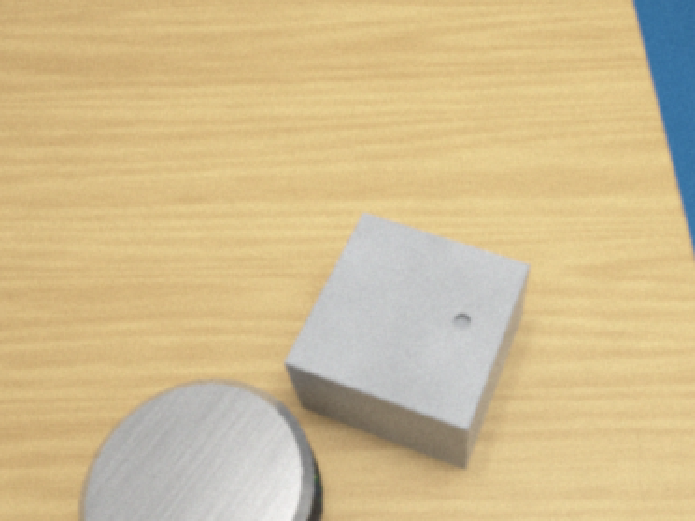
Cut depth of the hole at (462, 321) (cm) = 0.3
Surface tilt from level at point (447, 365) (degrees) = 0
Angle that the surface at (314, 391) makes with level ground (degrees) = 90
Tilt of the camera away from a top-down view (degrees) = 32
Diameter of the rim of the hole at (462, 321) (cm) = 0.7
